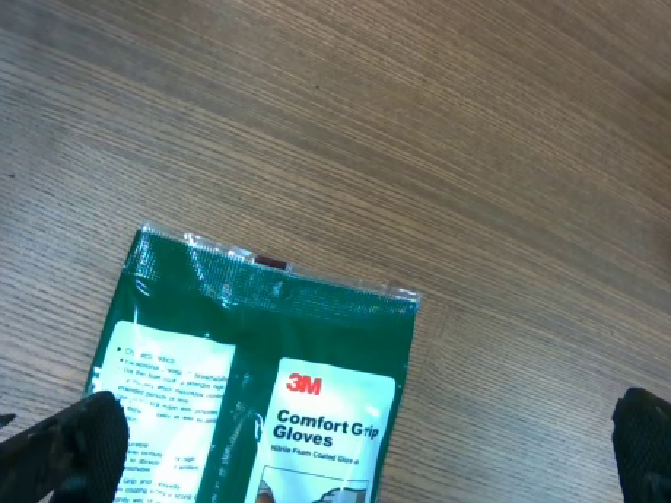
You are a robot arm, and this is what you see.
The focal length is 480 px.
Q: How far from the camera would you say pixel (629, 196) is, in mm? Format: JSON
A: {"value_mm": 289}
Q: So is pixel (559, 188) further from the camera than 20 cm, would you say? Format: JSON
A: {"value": true}
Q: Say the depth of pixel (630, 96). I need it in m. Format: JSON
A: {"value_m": 0.296}
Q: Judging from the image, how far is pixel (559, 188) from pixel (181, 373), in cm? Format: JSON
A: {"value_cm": 23.1}
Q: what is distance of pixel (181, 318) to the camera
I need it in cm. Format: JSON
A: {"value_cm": 21.4}
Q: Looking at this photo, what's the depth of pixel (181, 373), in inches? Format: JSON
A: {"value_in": 8.1}
